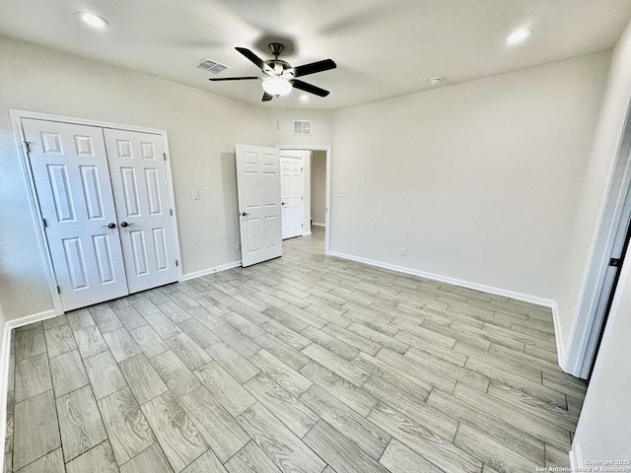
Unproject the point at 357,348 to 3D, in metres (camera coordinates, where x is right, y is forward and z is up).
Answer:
(0.38, 2.21, -1.01)

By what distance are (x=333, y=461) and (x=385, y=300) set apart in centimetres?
200

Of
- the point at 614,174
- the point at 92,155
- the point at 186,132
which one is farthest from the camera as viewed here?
the point at 186,132

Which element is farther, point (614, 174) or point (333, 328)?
point (333, 328)

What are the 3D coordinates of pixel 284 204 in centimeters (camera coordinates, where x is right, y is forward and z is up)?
(-78, 616, 80)

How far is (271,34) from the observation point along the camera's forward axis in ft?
7.16

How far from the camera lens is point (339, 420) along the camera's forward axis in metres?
1.55

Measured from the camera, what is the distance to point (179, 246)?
11.9 feet

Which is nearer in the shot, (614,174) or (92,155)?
(614,174)

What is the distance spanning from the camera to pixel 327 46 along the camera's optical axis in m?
2.37

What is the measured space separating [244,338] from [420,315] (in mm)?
1898

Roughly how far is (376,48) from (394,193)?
81.9 inches

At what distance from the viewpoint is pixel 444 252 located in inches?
143

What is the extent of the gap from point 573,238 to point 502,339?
1.41 m

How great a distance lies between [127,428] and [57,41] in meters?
3.34

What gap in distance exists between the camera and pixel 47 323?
2568 millimetres

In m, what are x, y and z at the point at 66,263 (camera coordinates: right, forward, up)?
(-2.75, 2.71, -0.30)

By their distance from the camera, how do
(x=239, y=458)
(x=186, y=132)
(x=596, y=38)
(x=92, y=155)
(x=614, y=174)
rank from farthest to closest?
(x=186, y=132) → (x=92, y=155) → (x=596, y=38) → (x=614, y=174) → (x=239, y=458)

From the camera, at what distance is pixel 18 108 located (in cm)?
232

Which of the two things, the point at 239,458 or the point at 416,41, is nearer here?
the point at 239,458

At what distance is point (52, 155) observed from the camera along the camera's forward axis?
251cm

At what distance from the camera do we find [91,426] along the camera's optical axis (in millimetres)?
1502

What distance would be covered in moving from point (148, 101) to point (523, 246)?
16.3ft
